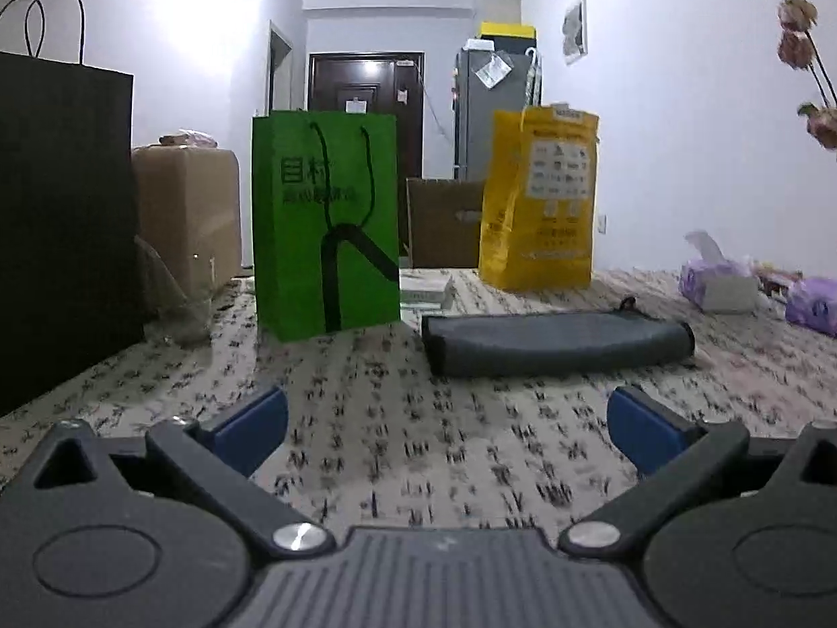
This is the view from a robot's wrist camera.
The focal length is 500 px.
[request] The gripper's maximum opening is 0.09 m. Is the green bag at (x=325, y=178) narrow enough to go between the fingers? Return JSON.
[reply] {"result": false}
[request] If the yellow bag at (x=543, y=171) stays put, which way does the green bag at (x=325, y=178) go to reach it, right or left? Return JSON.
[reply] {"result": "right"}
